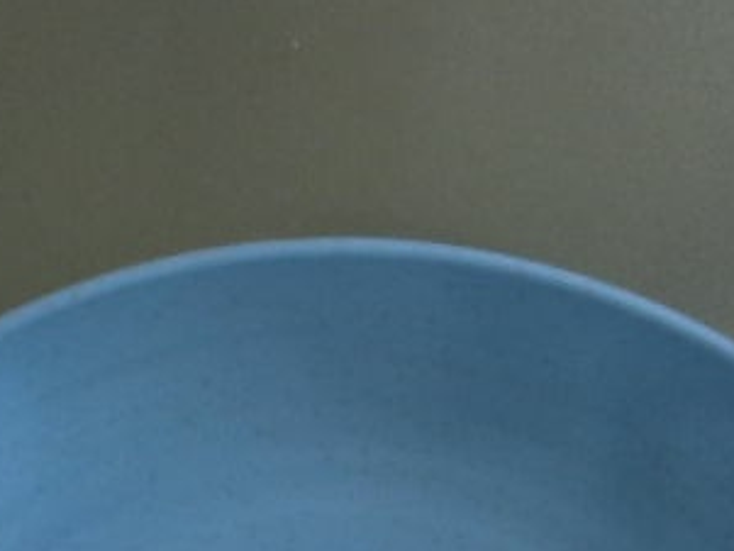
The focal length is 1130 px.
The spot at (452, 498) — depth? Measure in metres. It's roughly 0.182 m from the lens.
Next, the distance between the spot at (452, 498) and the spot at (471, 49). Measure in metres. Just about 0.082 m.
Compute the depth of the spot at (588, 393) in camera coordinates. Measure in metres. Roughly 0.175 m from the viewpoint.
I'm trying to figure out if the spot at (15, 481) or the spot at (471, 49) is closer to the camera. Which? Should be the spot at (15, 481).
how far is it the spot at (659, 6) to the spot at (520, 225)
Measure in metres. approx 0.048 m
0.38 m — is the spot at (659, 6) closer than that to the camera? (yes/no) yes
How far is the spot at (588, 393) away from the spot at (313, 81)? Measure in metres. The distance is about 0.077 m.
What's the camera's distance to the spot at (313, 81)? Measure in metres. The camera is 0.209 m from the spot at (313, 81).
